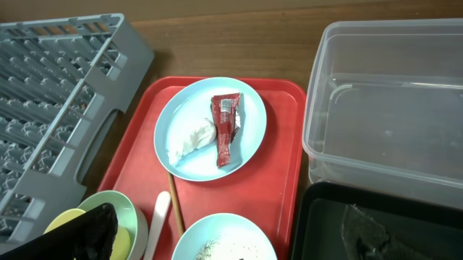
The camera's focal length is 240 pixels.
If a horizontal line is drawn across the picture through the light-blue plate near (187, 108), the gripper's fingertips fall below it.
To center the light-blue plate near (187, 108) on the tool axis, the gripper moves 7.7 cm to the left and 6.7 cm down.
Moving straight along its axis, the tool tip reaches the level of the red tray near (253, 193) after 18.3 cm.
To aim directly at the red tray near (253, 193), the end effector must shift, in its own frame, down.
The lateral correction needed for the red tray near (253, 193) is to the right.
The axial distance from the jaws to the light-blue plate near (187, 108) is 32.0 cm.
